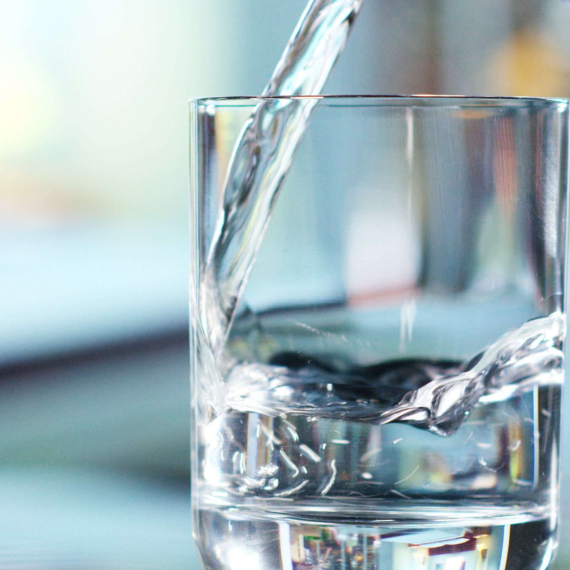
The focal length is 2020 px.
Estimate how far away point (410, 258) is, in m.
0.40
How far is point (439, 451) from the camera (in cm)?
39.9
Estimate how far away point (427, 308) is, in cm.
40.3
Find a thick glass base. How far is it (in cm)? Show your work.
Pixel: (373, 562)
Endpoints: (201, 559), (545, 565)
Size in pixels = √((545 - 201)² + (565 - 559)²) = 344 px
Actual size ≈ 6.8 cm
Depth = focal length · actual size / size in pixels = 2020 · 6.8 / 344 = 39.9 cm
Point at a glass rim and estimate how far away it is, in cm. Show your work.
Pixel: (388, 100)
Endpoints: (192, 100), (569, 103)
Size in pixels = √((569 - 192)² + (103 - 100)²) = 377 px
Actual size ≈ 7.3 cm
Depth = focal length · actual size / size in pixels = 2020 · 7.3 / 377 = 39.1 cm
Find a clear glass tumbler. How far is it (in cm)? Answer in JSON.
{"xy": [384, 358], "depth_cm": 40.6}
